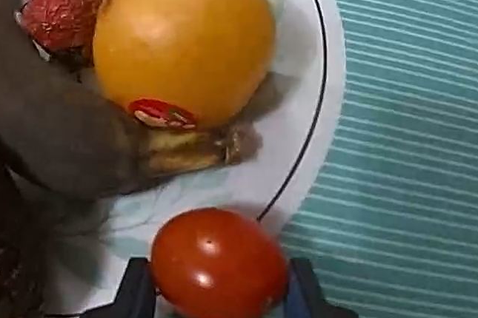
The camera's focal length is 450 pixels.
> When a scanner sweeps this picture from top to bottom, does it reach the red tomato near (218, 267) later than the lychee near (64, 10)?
yes
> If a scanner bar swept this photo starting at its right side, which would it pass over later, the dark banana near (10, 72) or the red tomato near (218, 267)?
the dark banana
